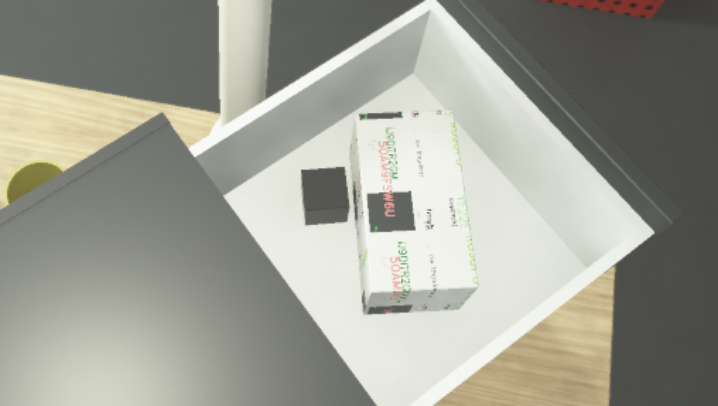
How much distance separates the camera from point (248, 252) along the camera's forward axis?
422 millimetres

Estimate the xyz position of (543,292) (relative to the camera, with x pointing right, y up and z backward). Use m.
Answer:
(0.136, -0.067, -0.551)

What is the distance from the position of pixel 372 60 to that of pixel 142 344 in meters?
0.27

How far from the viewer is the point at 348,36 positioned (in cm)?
194.8

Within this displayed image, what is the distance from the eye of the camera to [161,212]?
0.43 metres

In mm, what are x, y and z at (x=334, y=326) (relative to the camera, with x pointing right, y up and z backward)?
(-19, -90, -529)

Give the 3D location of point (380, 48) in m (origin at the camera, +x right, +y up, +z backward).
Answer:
(0.015, 0.112, -0.532)

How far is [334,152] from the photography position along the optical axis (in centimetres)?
58.1

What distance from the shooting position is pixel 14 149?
0.83 m

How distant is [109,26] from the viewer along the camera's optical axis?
1.91 m

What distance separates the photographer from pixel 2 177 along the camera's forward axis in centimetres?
81.8

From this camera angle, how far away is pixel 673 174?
6.121ft

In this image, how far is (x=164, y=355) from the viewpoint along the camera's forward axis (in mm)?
396
